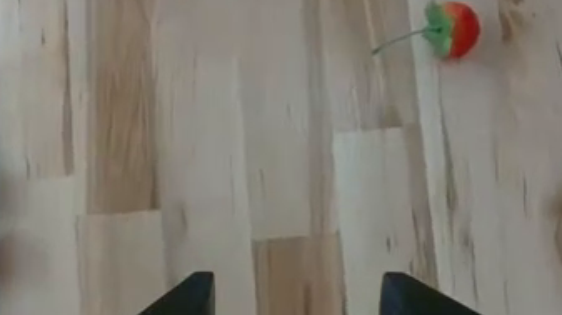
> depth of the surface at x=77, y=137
I'd say 27.7 cm.
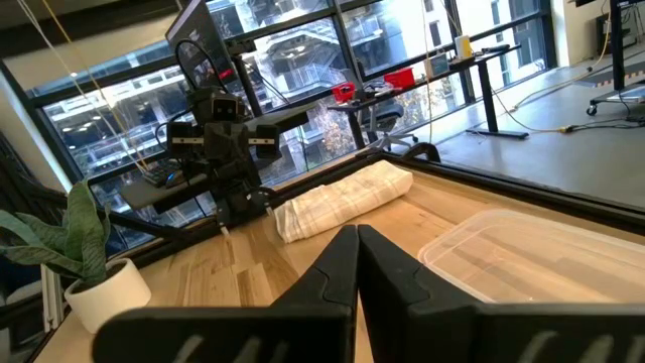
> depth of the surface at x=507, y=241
I'd say 39.4 cm.
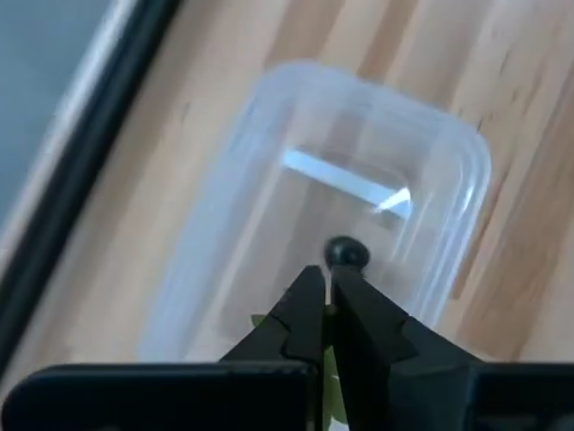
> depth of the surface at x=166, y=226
I'd say 23.9 cm.
